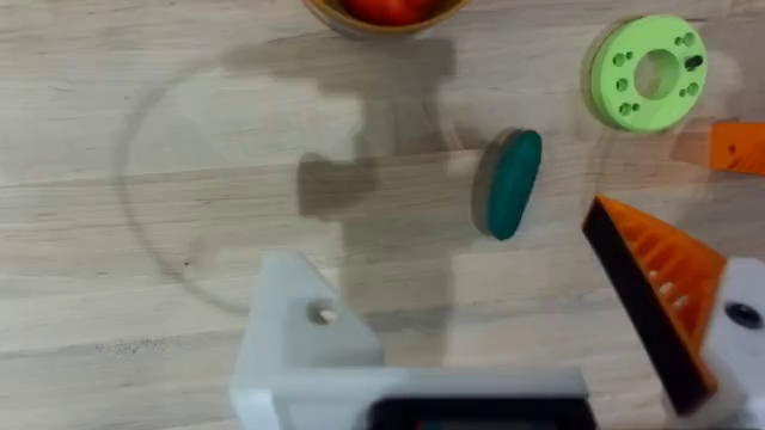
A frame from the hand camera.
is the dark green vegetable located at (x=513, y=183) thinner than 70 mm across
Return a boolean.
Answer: true
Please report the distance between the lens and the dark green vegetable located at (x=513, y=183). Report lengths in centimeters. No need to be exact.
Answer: 35
